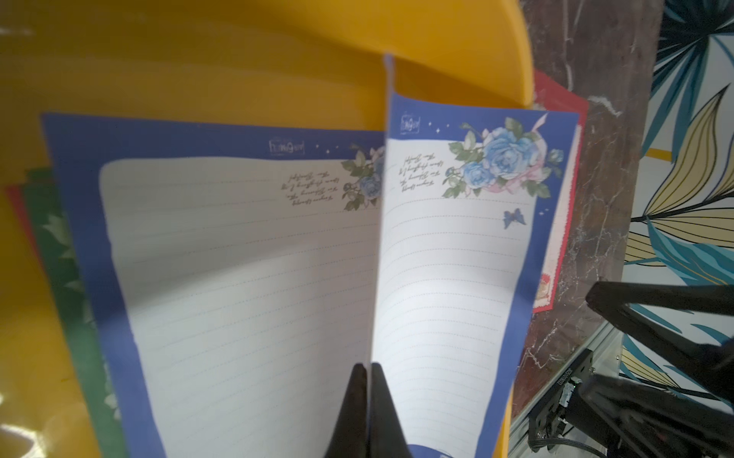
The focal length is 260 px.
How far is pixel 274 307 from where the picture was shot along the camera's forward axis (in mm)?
136

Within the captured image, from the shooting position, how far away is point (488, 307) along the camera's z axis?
15.1cm

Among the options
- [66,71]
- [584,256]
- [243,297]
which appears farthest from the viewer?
[584,256]

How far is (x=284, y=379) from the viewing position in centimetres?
14.6

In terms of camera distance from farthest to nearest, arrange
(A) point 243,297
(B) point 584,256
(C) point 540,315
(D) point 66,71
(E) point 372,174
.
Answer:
1. (B) point 584,256
2. (C) point 540,315
3. (E) point 372,174
4. (A) point 243,297
5. (D) point 66,71

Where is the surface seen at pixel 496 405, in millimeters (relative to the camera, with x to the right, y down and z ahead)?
(84, 109, 167)

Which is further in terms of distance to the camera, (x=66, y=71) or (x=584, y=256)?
(x=584, y=256)

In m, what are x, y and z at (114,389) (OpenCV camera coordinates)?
(-0.104, 0.062, 0.105)

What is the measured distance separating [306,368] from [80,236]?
119 millimetres

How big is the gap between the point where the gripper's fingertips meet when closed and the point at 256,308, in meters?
0.07

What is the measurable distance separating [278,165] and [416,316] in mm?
107

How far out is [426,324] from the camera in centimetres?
15.2

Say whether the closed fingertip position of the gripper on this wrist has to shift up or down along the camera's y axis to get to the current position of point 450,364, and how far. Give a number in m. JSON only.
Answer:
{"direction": "down", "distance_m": 0.030}

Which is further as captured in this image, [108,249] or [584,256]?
[584,256]

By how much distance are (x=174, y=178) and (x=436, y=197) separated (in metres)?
0.12

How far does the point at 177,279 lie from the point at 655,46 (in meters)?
0.69

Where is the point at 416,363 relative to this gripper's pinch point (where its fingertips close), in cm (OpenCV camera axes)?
(3.0, 2.7, 6.1)

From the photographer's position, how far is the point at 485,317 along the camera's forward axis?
0.15 m

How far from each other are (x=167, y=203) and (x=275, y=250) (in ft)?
0.16

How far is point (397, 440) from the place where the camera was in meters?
0.06

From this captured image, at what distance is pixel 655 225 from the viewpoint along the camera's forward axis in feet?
1.69

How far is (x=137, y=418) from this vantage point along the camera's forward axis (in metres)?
0.11

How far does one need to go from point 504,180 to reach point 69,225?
18.3cm

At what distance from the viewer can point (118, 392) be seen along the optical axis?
0.11 m

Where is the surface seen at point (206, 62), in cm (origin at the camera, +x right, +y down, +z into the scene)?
(-6.7, -6.5, 10.8)

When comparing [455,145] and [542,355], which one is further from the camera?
[542,355]

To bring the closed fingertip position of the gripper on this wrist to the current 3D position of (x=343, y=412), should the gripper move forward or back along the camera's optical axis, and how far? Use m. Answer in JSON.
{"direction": "back", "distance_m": 0.025}
